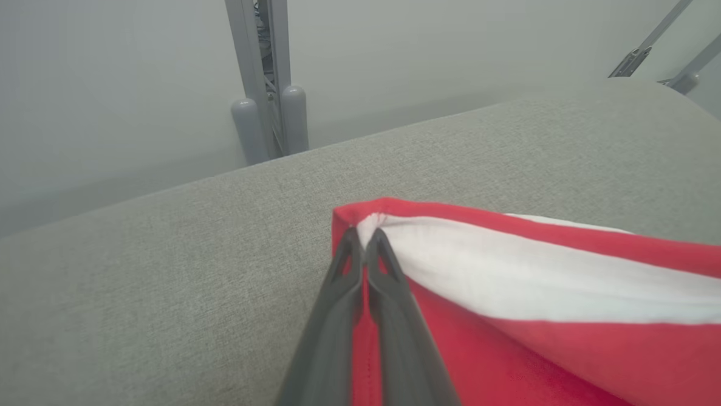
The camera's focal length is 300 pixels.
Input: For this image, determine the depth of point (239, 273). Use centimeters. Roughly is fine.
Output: 17
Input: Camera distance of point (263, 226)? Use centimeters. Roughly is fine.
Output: 19
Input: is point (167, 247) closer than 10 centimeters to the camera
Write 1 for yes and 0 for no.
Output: 0
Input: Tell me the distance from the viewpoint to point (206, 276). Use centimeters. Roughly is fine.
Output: 16
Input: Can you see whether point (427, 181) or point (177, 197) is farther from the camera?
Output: point (427, 181)
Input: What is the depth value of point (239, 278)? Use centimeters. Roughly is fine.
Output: 16
